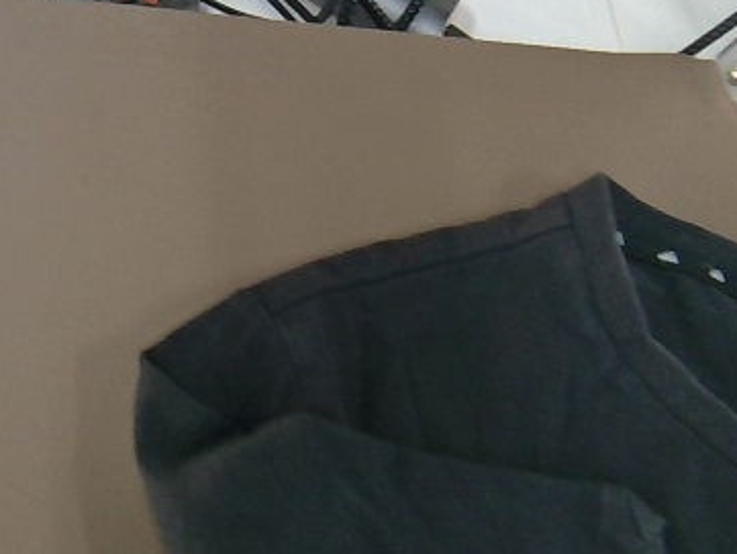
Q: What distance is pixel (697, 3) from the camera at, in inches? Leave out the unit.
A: 19.3
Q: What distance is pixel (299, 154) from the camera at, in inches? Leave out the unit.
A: 12.5
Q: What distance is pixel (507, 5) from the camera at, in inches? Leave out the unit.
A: 18.0
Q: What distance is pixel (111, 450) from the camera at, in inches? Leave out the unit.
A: 10.2
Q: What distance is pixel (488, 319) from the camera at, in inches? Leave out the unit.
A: 12.4
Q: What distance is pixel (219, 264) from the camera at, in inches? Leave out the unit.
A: 11.5
